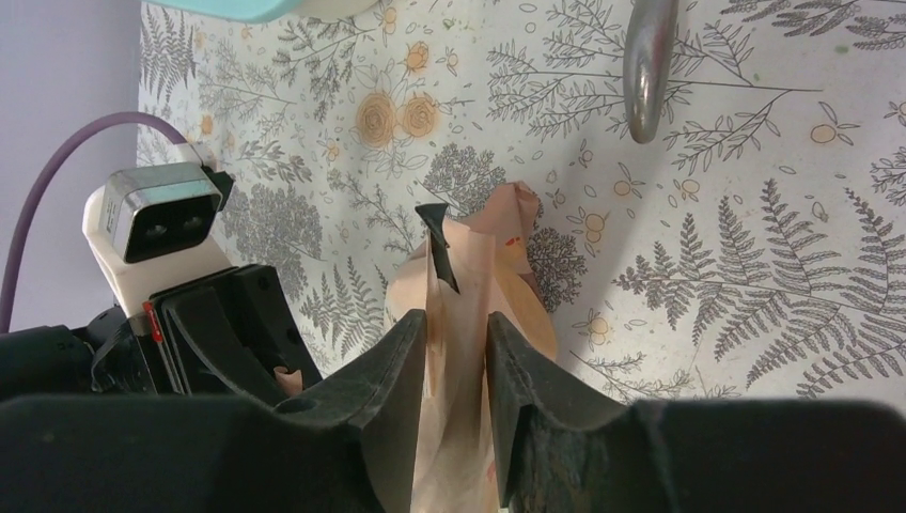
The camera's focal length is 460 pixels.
**Question:** How far laterally do the gripper fingers have to travel to be aligned with the folds @ <470, 267>?
**Answer:** It comes to 4 millimeters to the right.

